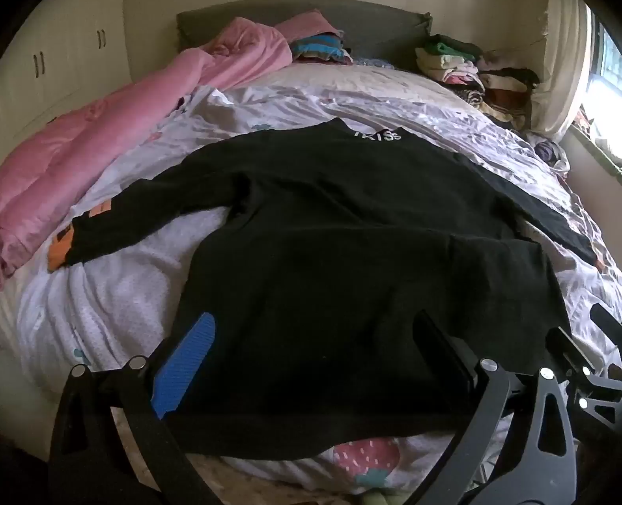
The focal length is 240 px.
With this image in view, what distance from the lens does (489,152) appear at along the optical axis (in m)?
0.453

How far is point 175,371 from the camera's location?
0.222 feet

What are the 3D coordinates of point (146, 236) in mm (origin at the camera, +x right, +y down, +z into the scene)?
(-191, -18, 236)

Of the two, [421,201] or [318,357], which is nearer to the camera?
[318,357]

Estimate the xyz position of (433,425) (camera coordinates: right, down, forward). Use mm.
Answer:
(88, 127, 126)

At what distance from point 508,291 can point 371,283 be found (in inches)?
5.97

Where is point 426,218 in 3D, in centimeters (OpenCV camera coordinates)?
(13.3, -3.8, 25.8)

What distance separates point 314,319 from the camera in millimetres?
174

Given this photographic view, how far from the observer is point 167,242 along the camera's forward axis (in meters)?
0.228

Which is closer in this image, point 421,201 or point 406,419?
point 406,419

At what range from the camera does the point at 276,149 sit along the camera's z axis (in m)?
0.324

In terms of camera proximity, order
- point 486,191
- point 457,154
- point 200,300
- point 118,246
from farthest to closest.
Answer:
point 457,154 → point 486,191 → point 118,246 → point 200,300

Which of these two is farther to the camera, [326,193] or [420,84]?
[420,84]

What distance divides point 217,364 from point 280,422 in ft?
0.192

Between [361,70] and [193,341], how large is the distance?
1598 mm

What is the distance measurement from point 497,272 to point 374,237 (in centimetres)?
13.8

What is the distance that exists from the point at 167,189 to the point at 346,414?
0.317 meters

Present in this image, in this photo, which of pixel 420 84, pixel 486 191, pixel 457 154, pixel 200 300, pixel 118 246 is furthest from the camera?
pixel 420 84

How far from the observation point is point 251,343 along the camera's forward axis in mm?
160

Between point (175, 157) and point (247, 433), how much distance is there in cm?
40.3

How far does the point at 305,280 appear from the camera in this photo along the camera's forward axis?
19.5cm

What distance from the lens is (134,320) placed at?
0.158 metres

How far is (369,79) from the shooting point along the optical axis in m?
0.958
